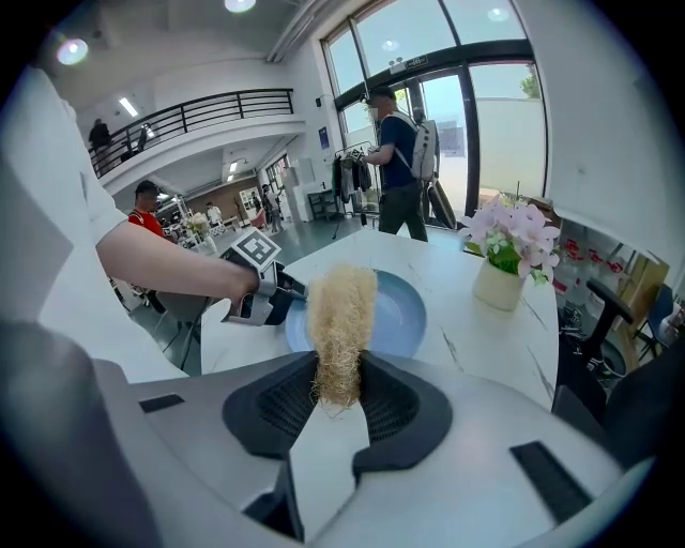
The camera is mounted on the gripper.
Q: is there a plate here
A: yes
